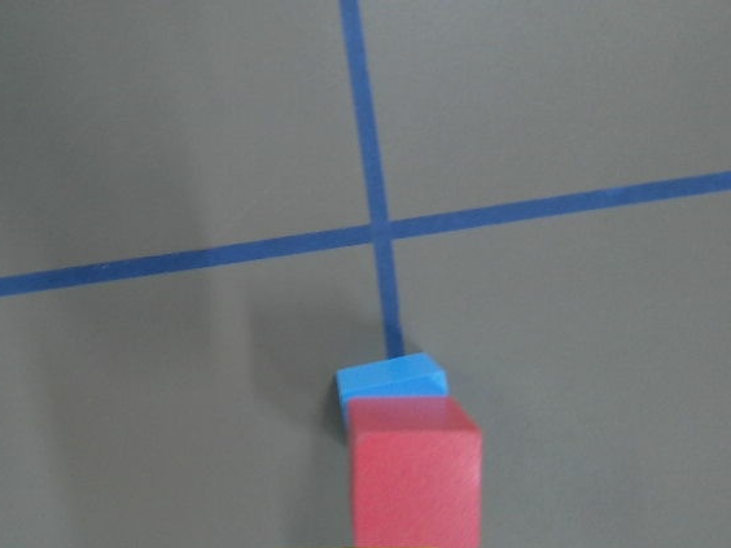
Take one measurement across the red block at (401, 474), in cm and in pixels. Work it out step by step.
Actual span ≈ 5.2 cm
Endpoints: (351, 474), (481, 474)
Apparent span = 481 - 351 = 130 px
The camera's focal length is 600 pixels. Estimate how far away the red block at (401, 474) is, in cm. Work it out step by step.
Distance = focal length · actual span / apparent span = 600 · 5.2 / 130 = 24.0 cm
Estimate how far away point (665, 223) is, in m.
0.325
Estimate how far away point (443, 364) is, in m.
0.332
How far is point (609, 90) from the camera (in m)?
0.316
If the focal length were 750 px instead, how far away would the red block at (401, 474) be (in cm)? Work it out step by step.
Distance = focal length · actual span / apparent span = 750 · 5.2 / 130 = 30.0 cm
